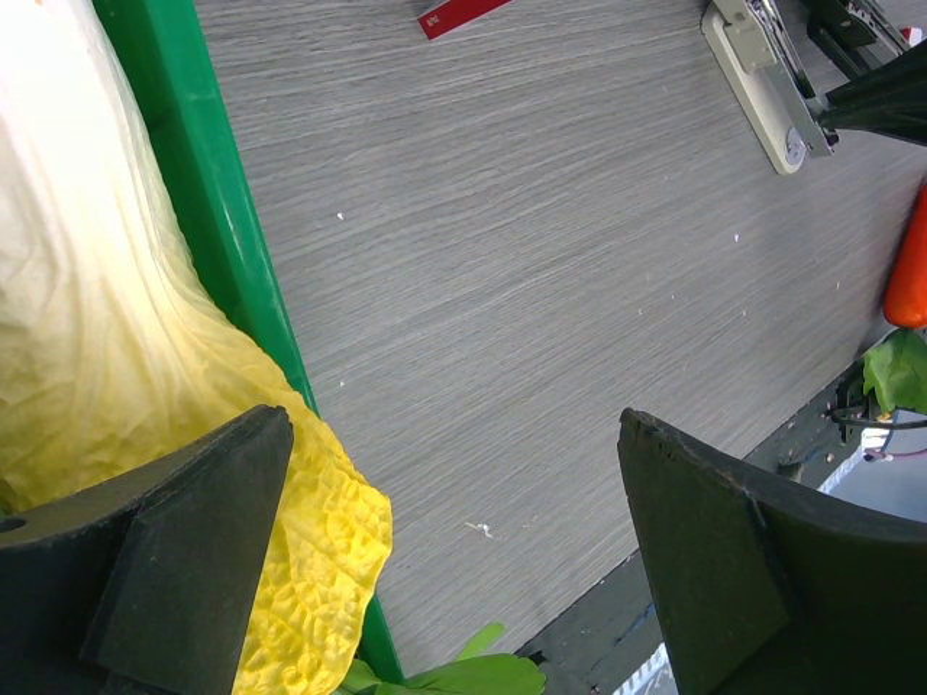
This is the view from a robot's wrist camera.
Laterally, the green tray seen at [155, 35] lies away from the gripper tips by 2.9 in left.
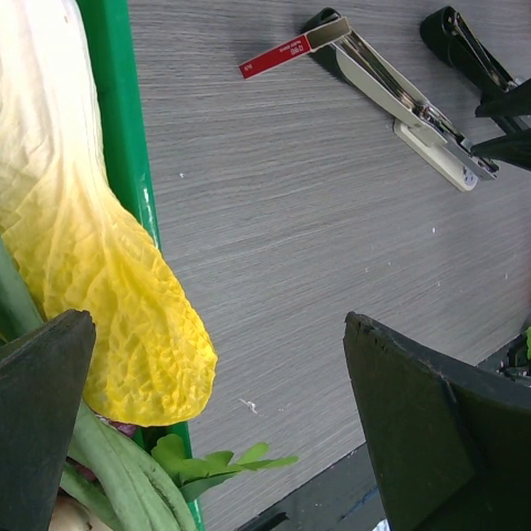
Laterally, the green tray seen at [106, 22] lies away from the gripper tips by 2.0 in left.
